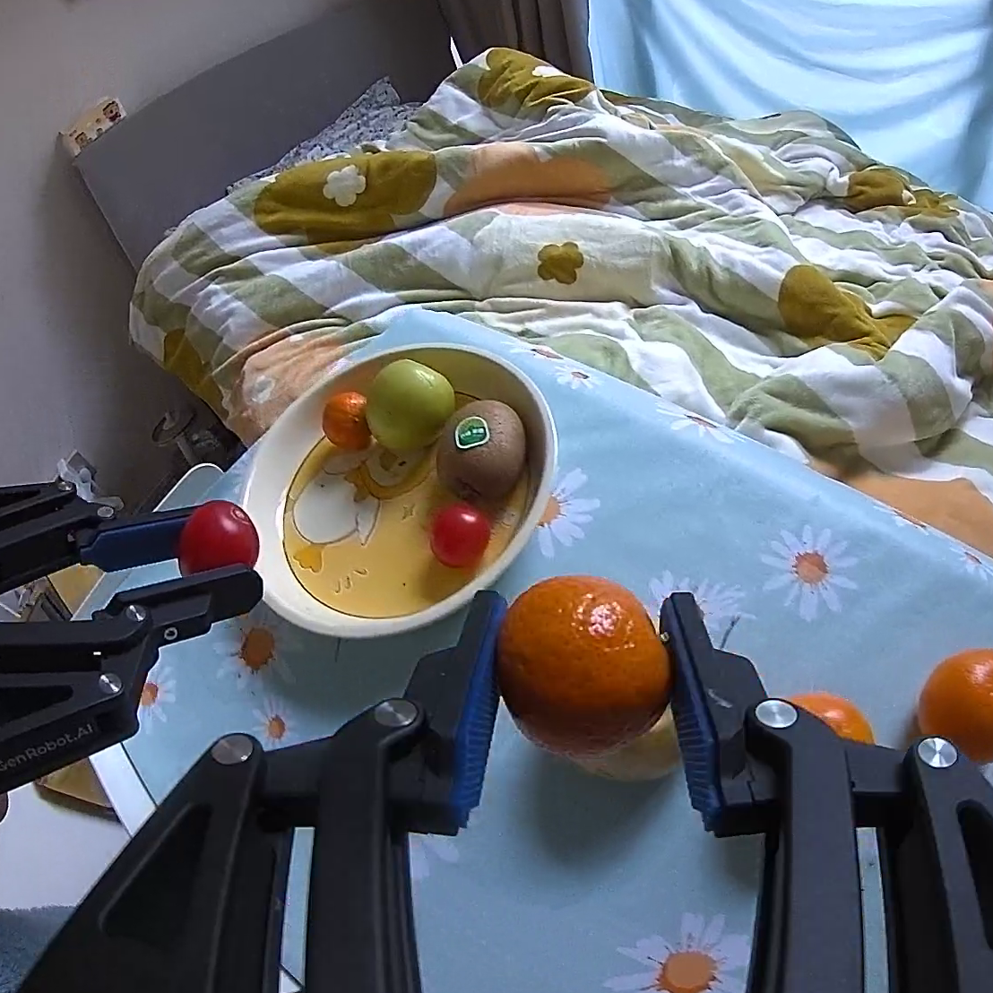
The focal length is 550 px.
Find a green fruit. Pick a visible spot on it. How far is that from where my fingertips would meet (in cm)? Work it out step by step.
Where the fingertips would meet: at (583, 624), depth: about 12.9 cm
Green fruit: at (410, 399), depth: about 30.5 cm
Ahead = object depth - fingertip depth = 30.5 - 12.9 = 17.6 cm
Right of the fingertips: about -9.8 cm
Down from the fingertips: about -7.8 cm
Distance = sqrt(ahead^2 + right^2 + down^2) = sqrt(17.6^2 + (-9.8)^2 + (-7.8)^2) = 21.6 cm
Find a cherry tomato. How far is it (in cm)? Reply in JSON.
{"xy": [217, 537], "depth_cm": 15.3}
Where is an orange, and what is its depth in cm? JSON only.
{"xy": [585, 678], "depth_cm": 9.2}
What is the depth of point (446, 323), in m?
0.43
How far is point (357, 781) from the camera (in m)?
0.06
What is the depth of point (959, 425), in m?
0.55
